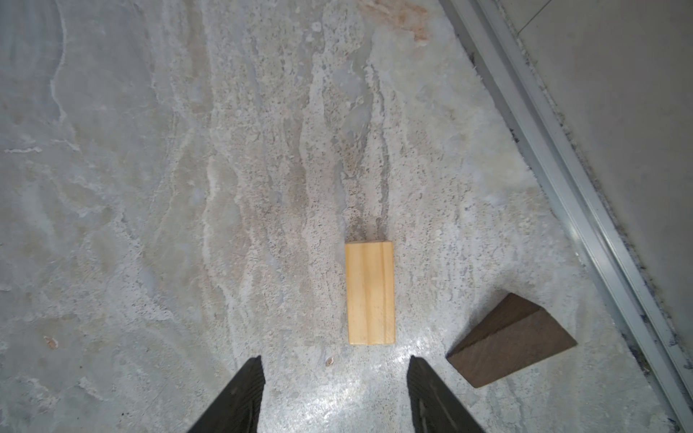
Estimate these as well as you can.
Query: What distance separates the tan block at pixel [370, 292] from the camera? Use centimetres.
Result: 15.2 centimetres.
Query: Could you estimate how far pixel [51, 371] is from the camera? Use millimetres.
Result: 179 millimetres.
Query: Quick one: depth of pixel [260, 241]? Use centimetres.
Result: 16.6 centimetres.
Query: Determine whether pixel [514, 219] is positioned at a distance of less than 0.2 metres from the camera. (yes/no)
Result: Yes.
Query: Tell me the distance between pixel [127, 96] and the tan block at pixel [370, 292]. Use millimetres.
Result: 200 millimetres.
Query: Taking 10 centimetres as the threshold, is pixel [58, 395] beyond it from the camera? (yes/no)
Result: Yes.
